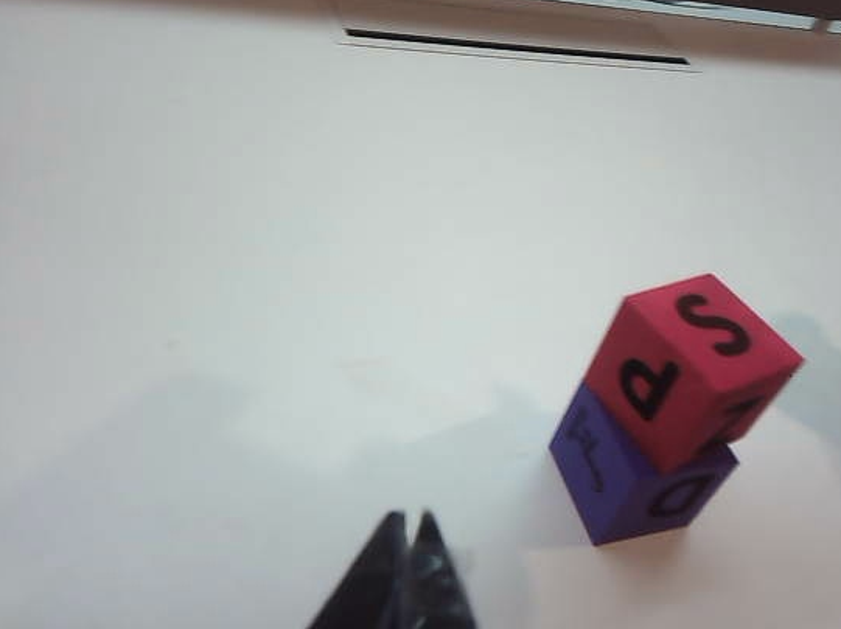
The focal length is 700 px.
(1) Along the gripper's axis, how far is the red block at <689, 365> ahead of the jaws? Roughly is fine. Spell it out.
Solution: fourteen centimetres
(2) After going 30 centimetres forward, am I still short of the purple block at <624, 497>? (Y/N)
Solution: N
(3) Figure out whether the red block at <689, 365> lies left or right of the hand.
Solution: right
